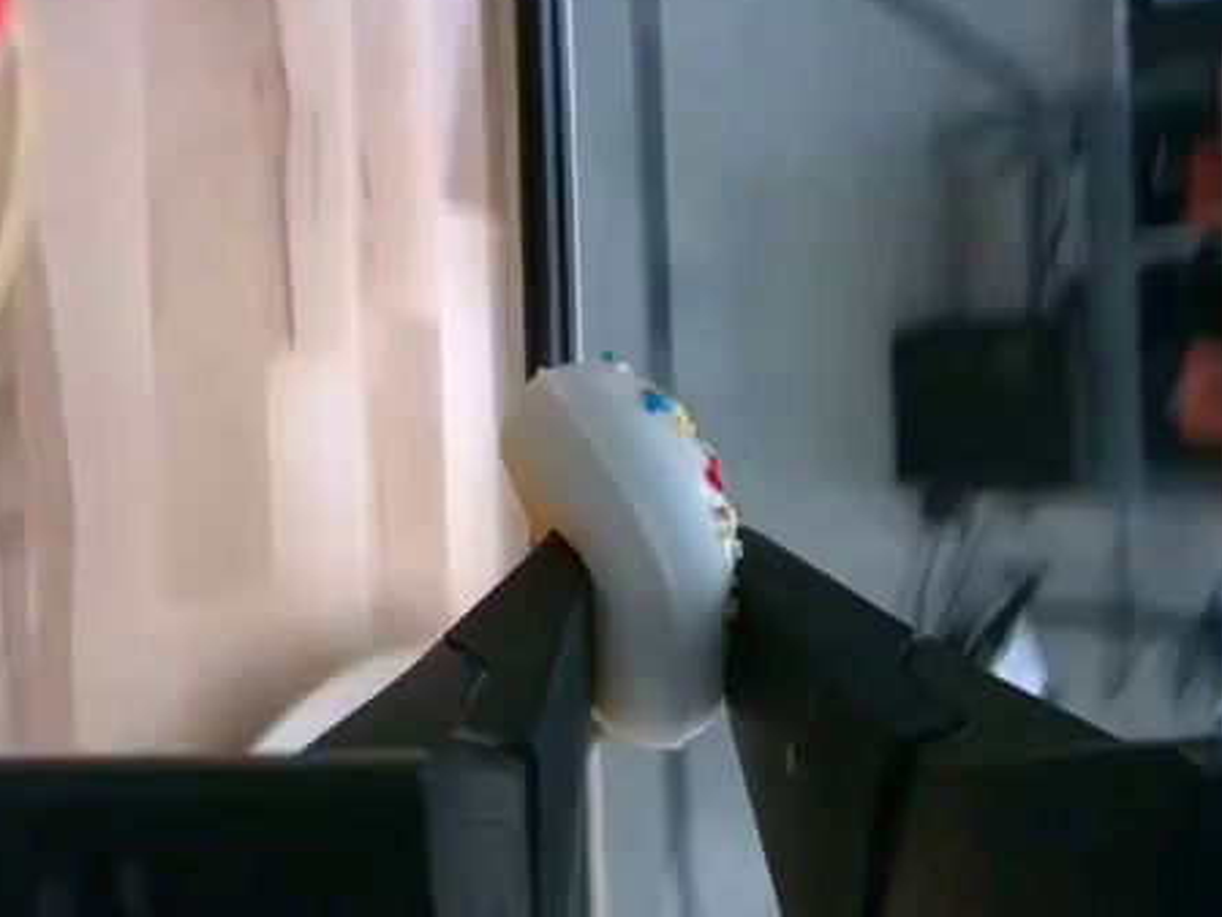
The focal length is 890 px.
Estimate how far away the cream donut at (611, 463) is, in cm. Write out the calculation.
Actual size ≈ 4.2 cm
Opposite edges: (577, 365), (706, 724)
Size in the image = √((706 - 577)² + (724 - 365)²) = 381 px
Distance from the camera = focal length · actual size / size in the image = 890 · 4.2 / 381 = 9.8 cm
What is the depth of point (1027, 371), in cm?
259.1
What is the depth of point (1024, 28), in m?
3.54
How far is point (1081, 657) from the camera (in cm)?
304.3
